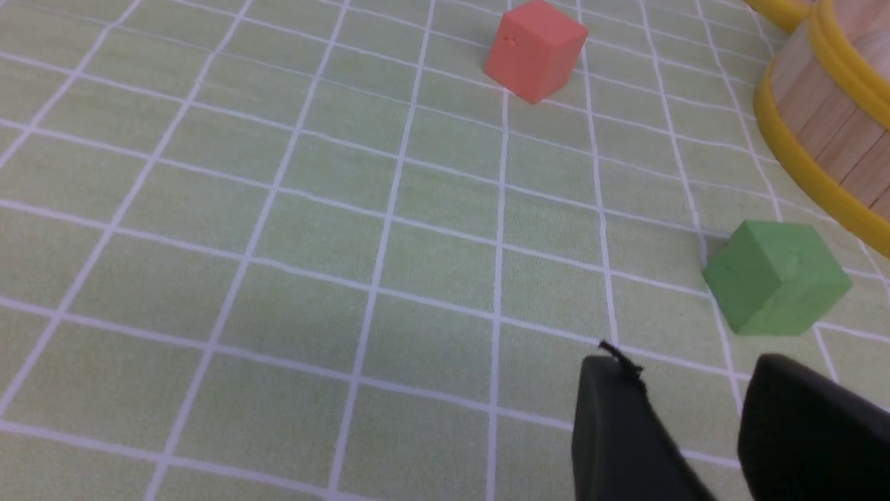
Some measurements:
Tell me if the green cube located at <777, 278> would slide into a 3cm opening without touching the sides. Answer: no
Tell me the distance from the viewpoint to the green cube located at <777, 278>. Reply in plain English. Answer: The estimated depth of the green cube located at <777, 278> from the camera is 26.8cm.
